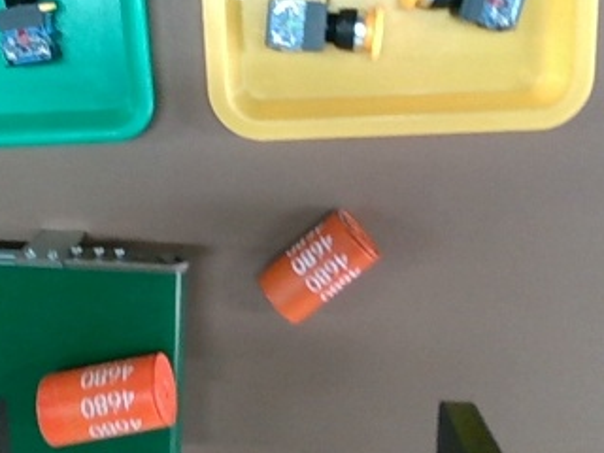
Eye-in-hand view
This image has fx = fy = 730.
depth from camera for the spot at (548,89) About 20.3 inches.
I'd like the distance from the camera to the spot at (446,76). About 20.5 inches.
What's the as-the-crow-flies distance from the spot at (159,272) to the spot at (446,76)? About 9.6 inches.
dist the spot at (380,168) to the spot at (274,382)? About 7.5 inches.
